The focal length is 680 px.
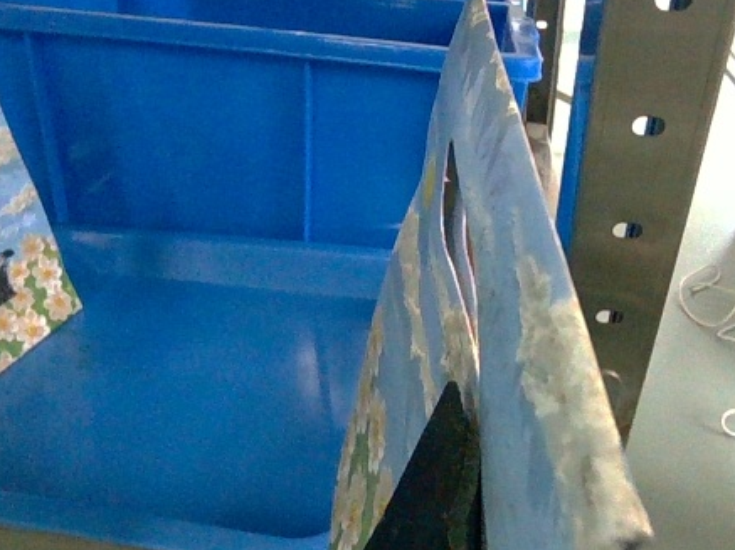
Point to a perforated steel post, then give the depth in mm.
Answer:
(670,83), 242 mm

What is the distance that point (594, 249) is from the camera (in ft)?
0.949

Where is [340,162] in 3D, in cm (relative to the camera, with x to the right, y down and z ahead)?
(-1.7, -7.6, 45.2)

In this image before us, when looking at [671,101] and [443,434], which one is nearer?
[443,434]

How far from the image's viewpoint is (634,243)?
283 millimetres

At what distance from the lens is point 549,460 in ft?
0.209

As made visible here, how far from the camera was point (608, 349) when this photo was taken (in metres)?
0.320

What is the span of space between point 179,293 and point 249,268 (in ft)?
0.168

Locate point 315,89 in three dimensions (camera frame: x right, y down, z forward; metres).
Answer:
(-0.033, -0.119, 0.430)

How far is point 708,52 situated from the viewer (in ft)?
0.766

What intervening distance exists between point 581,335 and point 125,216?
48.4 cm

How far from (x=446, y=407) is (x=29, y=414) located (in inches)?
13.86

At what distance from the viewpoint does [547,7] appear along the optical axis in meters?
0.827

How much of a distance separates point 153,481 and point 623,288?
9.58 inches

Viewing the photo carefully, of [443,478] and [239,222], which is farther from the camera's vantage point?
[239,222]

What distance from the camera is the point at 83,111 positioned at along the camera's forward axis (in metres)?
0.469

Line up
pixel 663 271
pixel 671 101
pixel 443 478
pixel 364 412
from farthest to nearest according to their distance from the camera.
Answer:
pixel 663 271
pixel 671 101
pixel 364 412
pixel 443 478

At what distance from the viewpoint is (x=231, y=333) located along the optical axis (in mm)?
440
